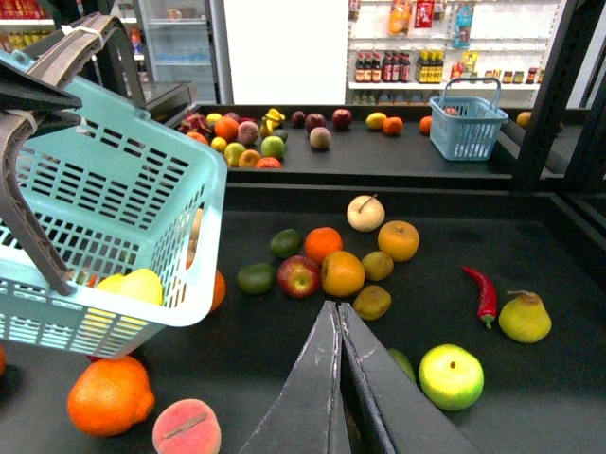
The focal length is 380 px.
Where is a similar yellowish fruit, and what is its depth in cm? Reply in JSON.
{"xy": [378, 266], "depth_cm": 76.1}
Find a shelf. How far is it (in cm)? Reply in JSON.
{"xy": [549, 256], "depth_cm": 84.8}
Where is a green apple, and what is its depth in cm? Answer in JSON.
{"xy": [452, 375], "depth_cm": 50.8}
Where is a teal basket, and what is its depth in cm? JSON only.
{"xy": [115, 189], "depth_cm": 56.5}
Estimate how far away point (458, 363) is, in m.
0.52
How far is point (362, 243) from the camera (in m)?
0.90
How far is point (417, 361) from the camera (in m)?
0.60
